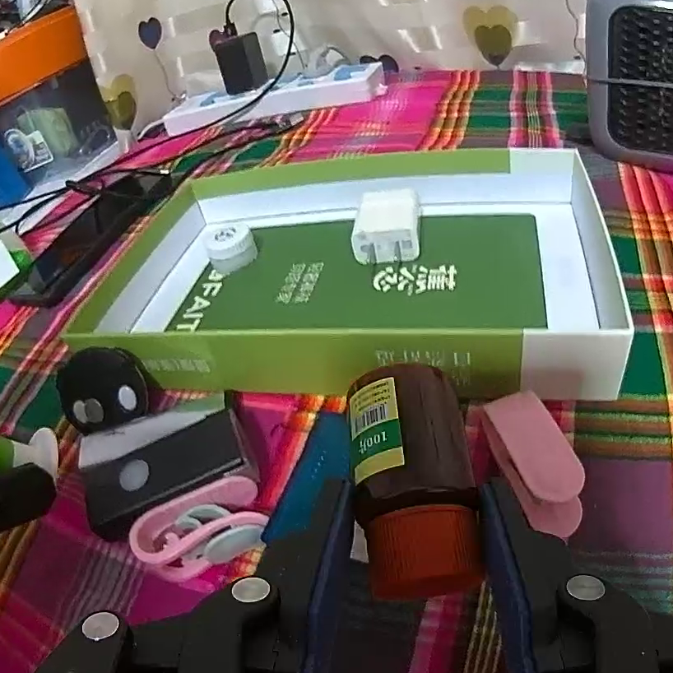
Question: Tell me the distance between the camera and the white power strip seen at [362, 82]. A rough figure will do.
Answer: 44 cm

Question: Width across the brown bottle seen at [416, 498], please. A rough figure will do.
Answer: 3 cm

Question: Could you estimate how far the brown bottle seen at [416, 498] is from the camera? A rough figure will do.
Answer: 11 cm

